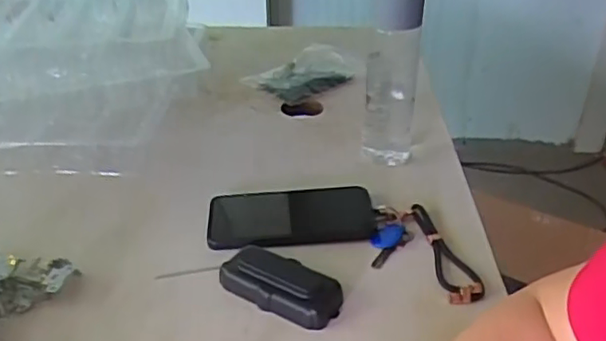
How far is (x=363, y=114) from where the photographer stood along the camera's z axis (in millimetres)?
831

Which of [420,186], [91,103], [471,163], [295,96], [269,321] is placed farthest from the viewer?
[471,163]

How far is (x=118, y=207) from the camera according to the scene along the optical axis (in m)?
0.60

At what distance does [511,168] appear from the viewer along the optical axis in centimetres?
232.0

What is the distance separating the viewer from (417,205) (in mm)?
625

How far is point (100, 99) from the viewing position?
2.008 feet

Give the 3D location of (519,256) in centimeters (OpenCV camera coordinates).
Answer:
(39.5, 15.8, 109.0)

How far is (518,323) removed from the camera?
0.39 metres

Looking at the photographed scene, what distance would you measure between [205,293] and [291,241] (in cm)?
10.3

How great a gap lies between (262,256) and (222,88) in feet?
1.38

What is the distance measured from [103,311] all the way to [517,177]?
2046 millimetres

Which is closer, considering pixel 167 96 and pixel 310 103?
pixel 167 96

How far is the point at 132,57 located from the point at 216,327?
0.28 metres

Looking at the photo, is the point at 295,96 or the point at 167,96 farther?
the point at 295,96

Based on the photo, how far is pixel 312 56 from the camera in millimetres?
993

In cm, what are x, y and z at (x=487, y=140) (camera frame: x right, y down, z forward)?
(73.0, -11.8, 236.2)

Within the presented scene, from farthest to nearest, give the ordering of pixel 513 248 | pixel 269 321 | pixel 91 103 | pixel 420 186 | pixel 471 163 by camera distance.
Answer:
pixel 471 163 → pixel 513 248 → pixel 420 186 → pixel 91 103 → pixel 269 321

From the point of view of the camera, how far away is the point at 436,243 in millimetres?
584

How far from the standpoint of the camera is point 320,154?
0.73 m

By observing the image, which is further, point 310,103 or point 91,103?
point 310,103

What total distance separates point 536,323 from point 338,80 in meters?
0.64

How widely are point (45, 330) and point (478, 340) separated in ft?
1.10

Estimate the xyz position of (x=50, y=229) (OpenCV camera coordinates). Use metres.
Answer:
(-0.255, 0.060, 0.602)
